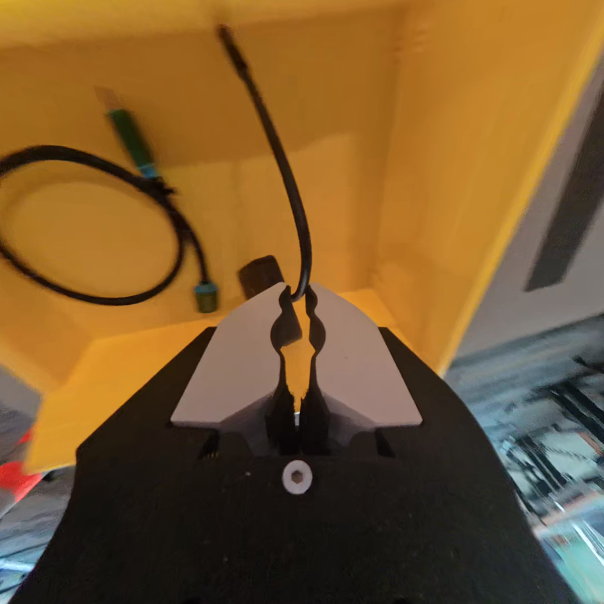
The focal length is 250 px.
Work out how far the point at (274, 371) is from the camera's viewpoint.
=> 7.8 centimeters.
how far is the point at (556, 346) from the point at (5, 386) in real life
=> 261.7 centimeters.
Checking: how far is the point at (434, 300) from my camera right now?
=> 15.9 centimeters.
Estimate how far from the lens the point at (0, 361) is.
=> 16.8 centimeters.
